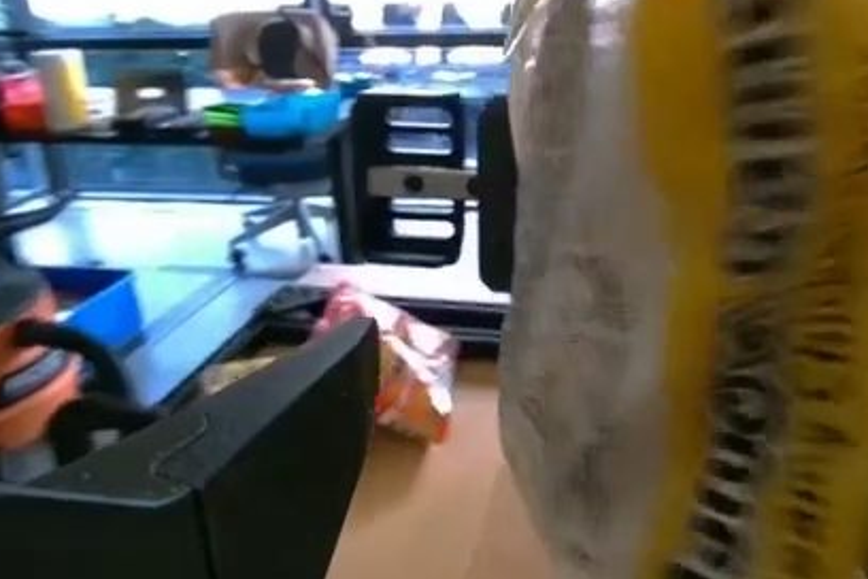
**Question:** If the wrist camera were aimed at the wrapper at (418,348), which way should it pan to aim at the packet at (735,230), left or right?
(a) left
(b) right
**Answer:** b

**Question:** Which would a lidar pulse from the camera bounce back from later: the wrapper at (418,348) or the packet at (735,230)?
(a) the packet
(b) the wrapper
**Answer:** b

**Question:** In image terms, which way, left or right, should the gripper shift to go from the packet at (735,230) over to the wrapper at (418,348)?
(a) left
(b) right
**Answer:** a

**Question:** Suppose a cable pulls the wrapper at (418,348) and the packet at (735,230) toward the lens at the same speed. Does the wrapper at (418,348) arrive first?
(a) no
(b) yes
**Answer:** a

